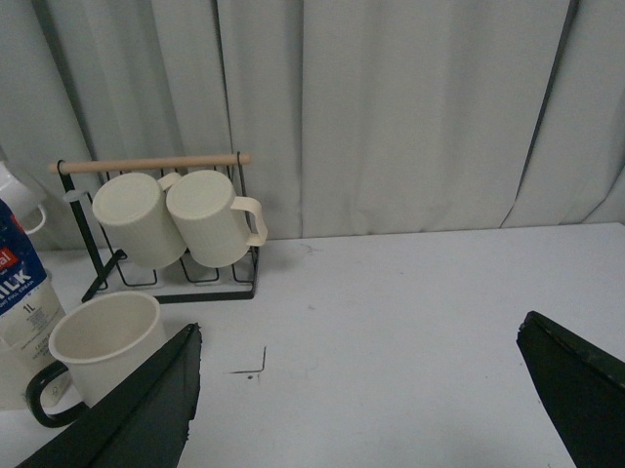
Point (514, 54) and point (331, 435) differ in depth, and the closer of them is point (331, 435).
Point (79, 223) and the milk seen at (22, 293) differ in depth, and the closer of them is the milk seen at (22, 293).
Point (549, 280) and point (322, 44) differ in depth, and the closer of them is point (322, 44).
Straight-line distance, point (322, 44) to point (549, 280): 438 millimetres.
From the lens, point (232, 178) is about 499 millimetres away.
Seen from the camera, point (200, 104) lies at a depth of 489 millimetres.
